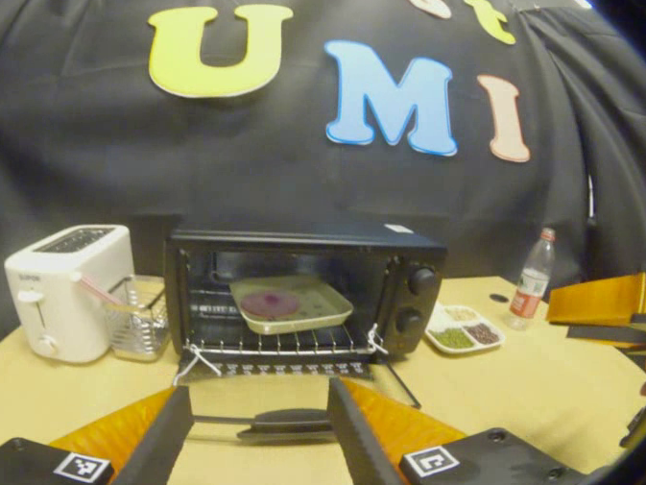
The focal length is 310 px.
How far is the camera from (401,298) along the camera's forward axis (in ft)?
1.280

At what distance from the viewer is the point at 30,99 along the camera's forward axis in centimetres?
40.0

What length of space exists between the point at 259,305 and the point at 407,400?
0.253 metres

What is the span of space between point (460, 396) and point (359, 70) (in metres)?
0.761

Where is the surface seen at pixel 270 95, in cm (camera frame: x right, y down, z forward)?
(-9.6, -36.2, 59.0)

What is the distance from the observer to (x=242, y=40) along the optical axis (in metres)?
0.557

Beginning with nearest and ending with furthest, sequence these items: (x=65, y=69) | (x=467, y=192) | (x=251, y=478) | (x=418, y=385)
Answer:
(x=251, y=478)
(x=418, y=385)
(x=65, y=69)
(x=467, y=192)

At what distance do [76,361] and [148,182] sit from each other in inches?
17.10

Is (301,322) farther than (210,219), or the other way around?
(210,219)

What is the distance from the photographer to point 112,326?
32.8 centimetres

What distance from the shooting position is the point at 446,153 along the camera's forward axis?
2.400ft

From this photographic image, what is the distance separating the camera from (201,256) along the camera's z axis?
0.324 metres

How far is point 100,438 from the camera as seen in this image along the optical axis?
0.065m

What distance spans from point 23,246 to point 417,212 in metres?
0.993

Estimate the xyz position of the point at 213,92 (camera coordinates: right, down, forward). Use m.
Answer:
(-0.211, -0.364, 0.548)

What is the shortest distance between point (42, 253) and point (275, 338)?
35.5cm

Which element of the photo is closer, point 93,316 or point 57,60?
point 93,316

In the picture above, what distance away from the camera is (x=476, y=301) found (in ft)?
2.183

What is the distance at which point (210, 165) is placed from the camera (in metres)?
0.592

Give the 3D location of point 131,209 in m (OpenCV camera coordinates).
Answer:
(-0.407, -0.084, 0.563)

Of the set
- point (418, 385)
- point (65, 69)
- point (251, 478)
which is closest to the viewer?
point (251, 478)

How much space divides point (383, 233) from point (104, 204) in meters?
0.572

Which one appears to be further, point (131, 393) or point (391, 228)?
point (391, 228)
